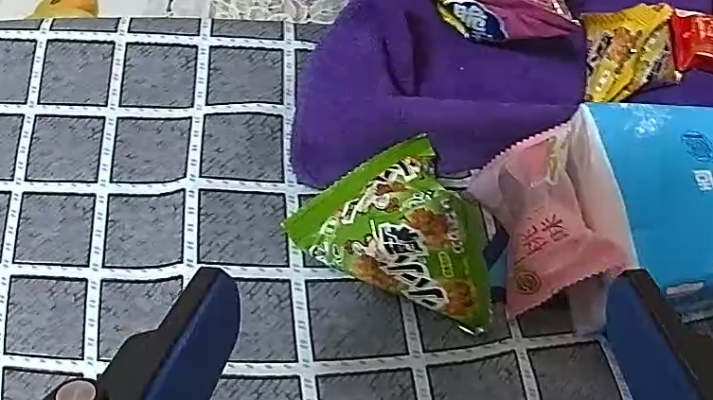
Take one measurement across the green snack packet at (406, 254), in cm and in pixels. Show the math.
Physical size ≈ 7.6 cm
Edge pixels: (346, 174), (463, 328)
Size in pixels = √((463 - 346)² + (328 - 174)²) = 193 px
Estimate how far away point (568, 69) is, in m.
0.32
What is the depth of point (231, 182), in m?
0.24
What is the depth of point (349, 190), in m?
0.22
